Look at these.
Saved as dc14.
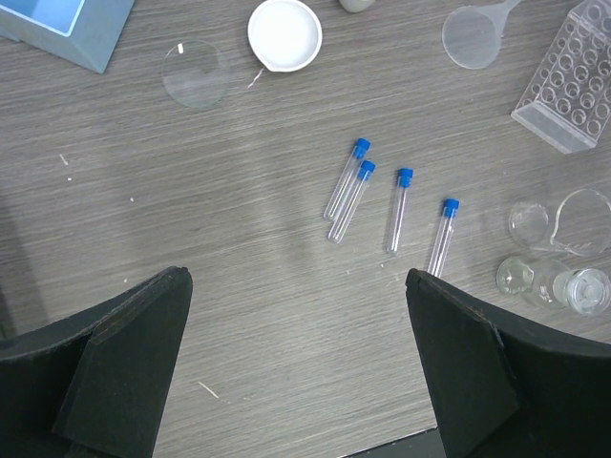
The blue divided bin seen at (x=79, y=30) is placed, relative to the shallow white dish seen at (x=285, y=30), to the left in this shot.
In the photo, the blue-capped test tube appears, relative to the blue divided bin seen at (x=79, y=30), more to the right.
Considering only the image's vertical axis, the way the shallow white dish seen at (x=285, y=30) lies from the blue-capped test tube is up.
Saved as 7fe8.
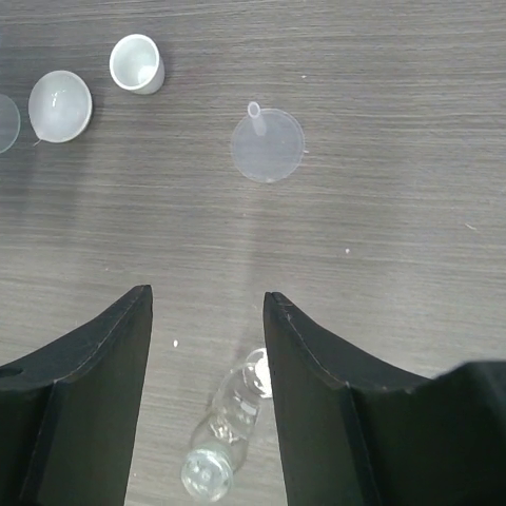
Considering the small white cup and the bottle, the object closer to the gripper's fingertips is the bottle.
